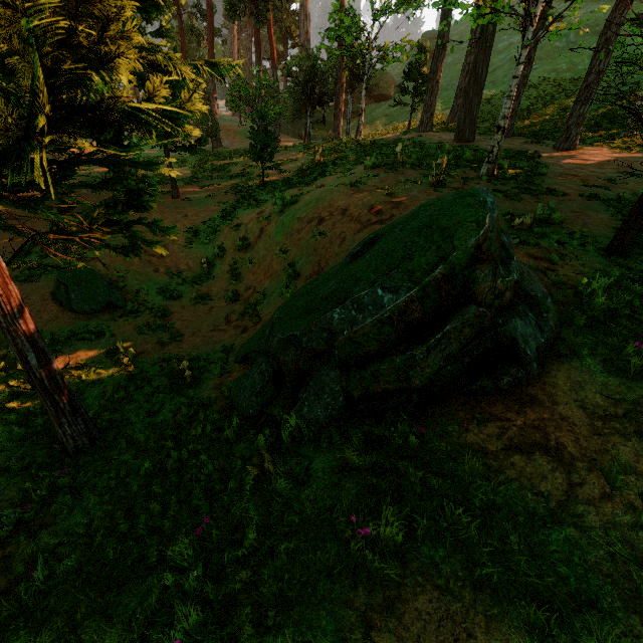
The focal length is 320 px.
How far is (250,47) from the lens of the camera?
164ft

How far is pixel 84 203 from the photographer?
22.1 ft

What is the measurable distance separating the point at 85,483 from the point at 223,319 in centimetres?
581

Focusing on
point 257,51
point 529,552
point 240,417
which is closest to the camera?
point 529,552

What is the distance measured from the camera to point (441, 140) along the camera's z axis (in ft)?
59.4

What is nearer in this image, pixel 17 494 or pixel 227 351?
pixel 17 494

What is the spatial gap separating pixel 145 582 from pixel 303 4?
52306mm

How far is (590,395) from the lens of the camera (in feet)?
12.0

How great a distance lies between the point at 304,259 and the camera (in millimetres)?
9766

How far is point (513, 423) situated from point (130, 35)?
5478 mm

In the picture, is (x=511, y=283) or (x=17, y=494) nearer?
(x=511, y=283)

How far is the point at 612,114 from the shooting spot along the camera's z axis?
18.9m

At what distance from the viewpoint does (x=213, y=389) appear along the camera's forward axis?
24.8ft

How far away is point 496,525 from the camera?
2.85 m

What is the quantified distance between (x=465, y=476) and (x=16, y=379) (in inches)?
398

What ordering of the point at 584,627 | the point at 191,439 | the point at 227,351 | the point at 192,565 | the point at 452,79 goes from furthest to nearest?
the point at 452,79, the point at 227,351, the point at 191,439, the point at 192,565, the point at 584,627

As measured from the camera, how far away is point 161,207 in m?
16.8

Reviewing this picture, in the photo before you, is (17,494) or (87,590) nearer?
(87,590)

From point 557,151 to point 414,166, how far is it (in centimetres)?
733

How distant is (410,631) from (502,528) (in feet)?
3.71

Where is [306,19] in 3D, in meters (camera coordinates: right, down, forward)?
(-1.73, -35.89, 38.22)

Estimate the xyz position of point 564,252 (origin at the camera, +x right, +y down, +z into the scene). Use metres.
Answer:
(4.72, -1.34, 6.25)

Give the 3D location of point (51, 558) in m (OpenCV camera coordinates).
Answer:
(-3.57, 3.13, 4.25)
